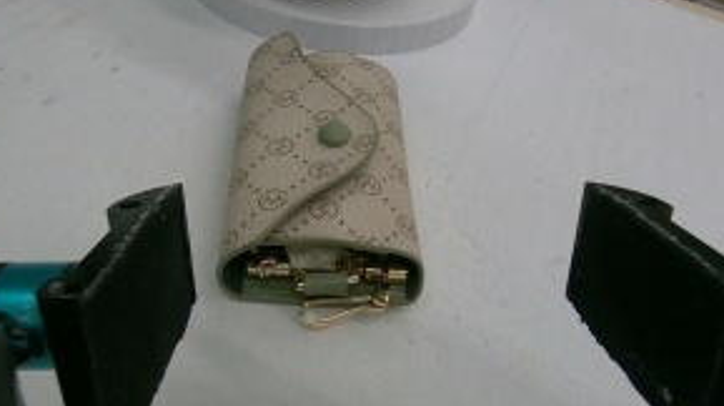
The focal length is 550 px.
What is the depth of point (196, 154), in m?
0.20
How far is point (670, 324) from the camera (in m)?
0.08
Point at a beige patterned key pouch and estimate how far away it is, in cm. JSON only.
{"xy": [321, 244], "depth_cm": 15.3}
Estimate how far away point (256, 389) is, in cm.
14.6
